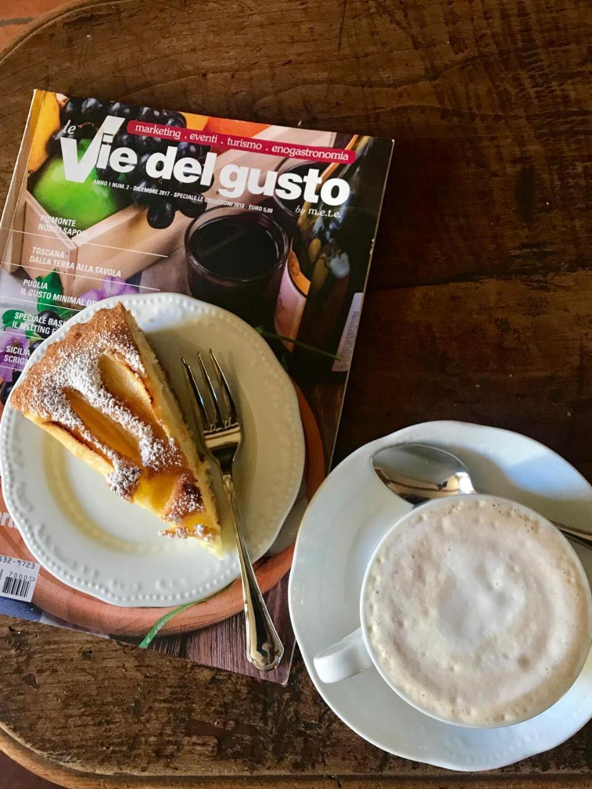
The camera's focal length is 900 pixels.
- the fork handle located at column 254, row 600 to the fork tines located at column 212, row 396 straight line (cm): 11.0
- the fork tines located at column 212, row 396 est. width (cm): 1.9
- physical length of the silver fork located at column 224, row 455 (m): 0.173
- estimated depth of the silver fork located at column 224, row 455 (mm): 482
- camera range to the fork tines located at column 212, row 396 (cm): 48.5
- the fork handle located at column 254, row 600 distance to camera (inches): 18.6
